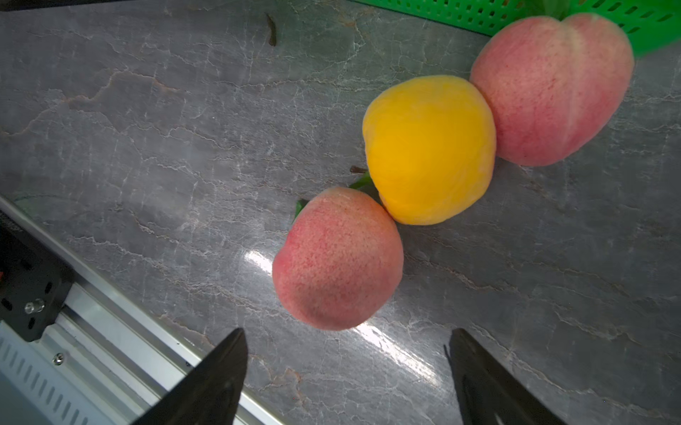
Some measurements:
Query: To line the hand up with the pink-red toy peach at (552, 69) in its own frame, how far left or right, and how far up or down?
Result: 9.6 cm to the right, 9.2 cm up
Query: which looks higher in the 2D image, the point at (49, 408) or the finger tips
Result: the finger tips
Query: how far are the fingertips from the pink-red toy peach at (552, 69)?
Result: approx. 14.8 cm
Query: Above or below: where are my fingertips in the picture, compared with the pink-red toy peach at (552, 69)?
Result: below
